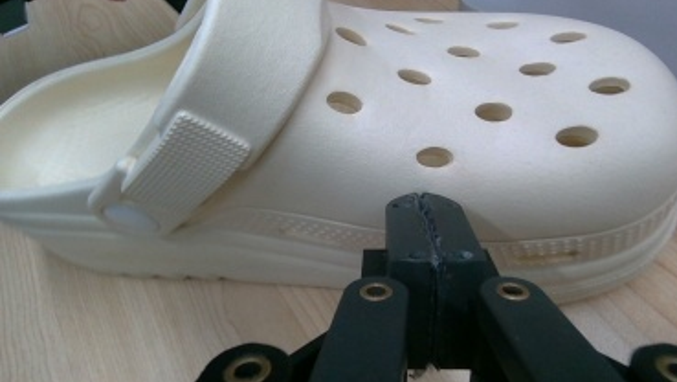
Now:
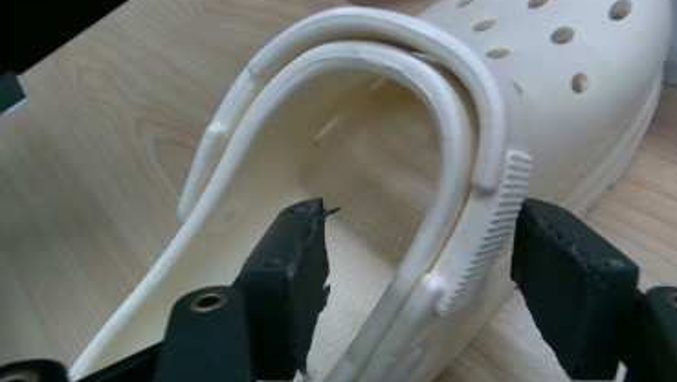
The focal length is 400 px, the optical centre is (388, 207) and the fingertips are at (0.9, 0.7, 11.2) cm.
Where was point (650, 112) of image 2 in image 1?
[558, 130]
